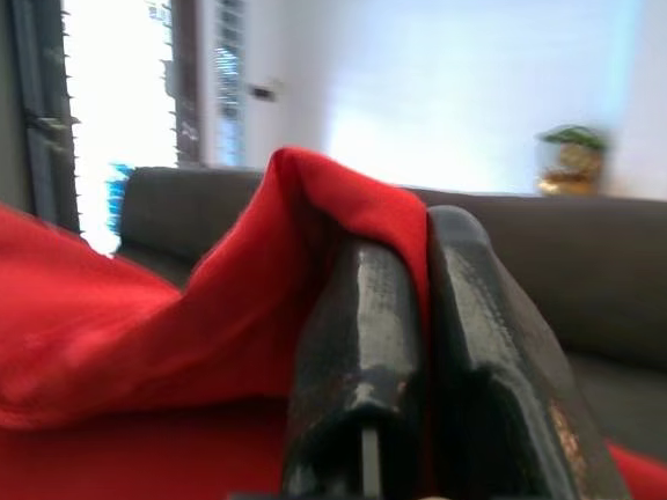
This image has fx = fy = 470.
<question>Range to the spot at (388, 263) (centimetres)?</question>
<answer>6.4</answer>
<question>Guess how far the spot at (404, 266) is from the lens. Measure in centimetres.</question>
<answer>6.5</answer>
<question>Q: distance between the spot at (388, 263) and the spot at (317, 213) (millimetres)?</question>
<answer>18</answer>
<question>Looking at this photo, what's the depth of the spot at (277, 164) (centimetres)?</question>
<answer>8.0</answer>
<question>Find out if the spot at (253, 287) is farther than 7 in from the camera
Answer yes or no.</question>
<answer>no</answer>
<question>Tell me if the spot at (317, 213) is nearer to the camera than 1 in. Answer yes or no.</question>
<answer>no</answer>
